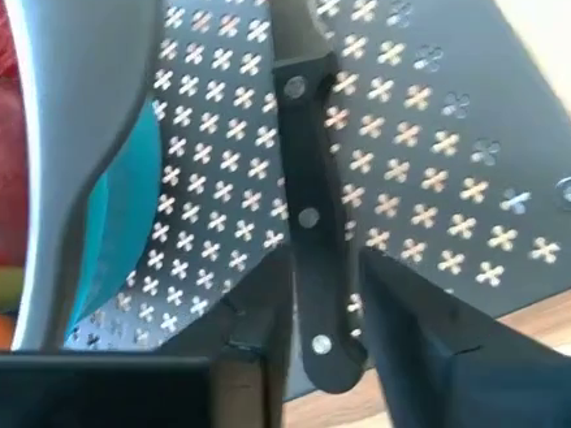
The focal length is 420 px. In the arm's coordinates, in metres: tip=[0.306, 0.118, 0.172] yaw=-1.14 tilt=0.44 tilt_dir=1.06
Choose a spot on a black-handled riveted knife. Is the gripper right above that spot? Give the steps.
Black-handled riveted knife: at (306, 64)
Spot straight below the gripper: (335, 261)
Offset right in the picture ≈ -0.008 m
Offset up in the picture ≈ 0.060 m
Picture right, in the arm's axes = (cos(yaw), sin(yaw)) = (cos(-1.14), sin(-1.14)) = (0.418, -0.909)
Picture up, in the arm's axes = (-sin(yaw), cos(yaw)) = (0.909, 0.418)
Move = offset right × picture right + offset up × picture up = -0.008 × (0.418, -0.909) + 0.060 × (0.909, 0.418) = (0.051, 0.032) m
Target = tip + move = (0.306, 0.118) + (0.051, 0.032) = (0.357, 0.150) m
Distance to move = √(0.051² + 0.032²) = 0.060 m
Lined up (within 0.02 m)? 0.060 ≥ 0.02, so no
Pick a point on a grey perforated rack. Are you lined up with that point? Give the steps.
Grey perforated rack: at (480, 194)
Spot straight below the gripper: (335, 261)
Offset right in the picture ≈ 0.042 m
Offset up in the picture ≈ 0.019 m
Picture right, in the arm's axes = (cos(yaw), sin(yaw)) = (cos(-1.14), sin(-1.14)) = (0.418, -0.909)
Picture up, in the arm's axes = (-sin(yaw), cos(yaw)) = (0.909, 0.418)
Move = offset right × picture right + offset up × picture up = 0.042 × (0.418, -0.909) + 0.019 × (0.909, 0.418) = (0.035, -0.030) m
Target = tip + move = (0.306, 0.118) + (0.035, -0.030) = (0.341, 0.088) m
Distance to move = √(0.035² + (-0.030)²) = 0.046 m
Lined up (within 0.02 m)? 0.046 ≥ 0.02, so no
